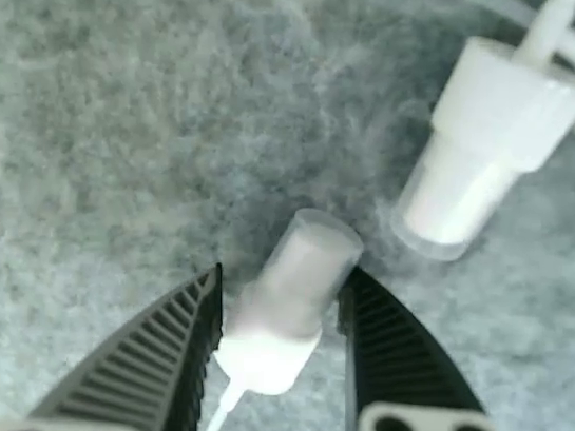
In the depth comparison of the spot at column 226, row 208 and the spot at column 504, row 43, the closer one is the spot at column 504, row 43.
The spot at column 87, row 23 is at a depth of 127 mm.
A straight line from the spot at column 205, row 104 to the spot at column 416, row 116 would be 58 mm long.
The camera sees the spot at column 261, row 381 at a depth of 132 mm.
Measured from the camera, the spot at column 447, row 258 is 139 mm away.
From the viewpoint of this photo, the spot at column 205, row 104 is 132 mm away.
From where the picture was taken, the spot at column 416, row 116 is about 127 mm away.
